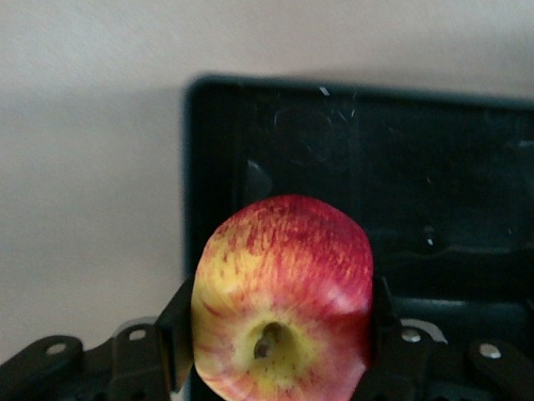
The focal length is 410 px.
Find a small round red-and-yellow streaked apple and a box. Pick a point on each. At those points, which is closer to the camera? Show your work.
Small round red-and-yellow streaked apple: pixel (282, 291), depth ≈ 12.2 cm
Box: pixel (501, 209), depth ≈ 31.1 cm
Depths: 12.2 < 31.1
Closer: small round red-and-yellow streaked apple
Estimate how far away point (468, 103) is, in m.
0.292
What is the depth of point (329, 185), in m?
0.306
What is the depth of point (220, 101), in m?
0.257
